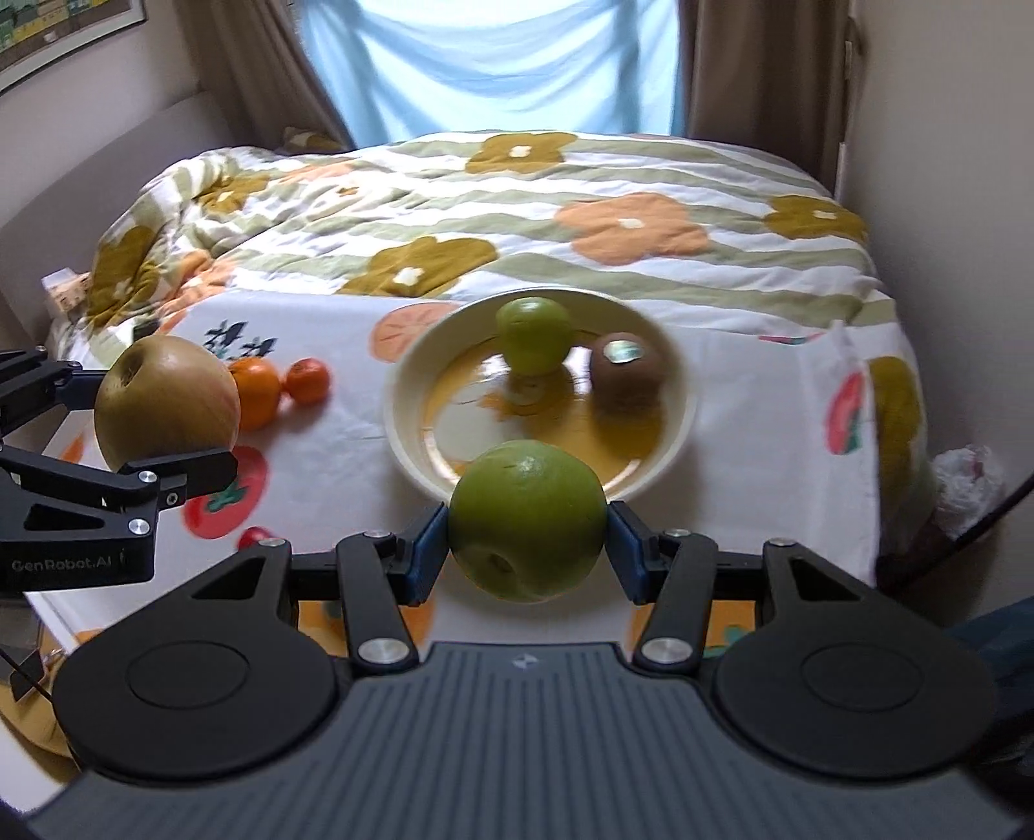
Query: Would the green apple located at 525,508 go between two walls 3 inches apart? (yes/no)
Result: Yes.
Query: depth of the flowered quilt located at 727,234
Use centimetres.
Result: It's about 80.7 centimetres away.
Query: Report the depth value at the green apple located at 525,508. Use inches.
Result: It's roughly 4.7 inches from the lens.
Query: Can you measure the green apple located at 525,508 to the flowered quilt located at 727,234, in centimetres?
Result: The distance is about 85.3 centimetres.
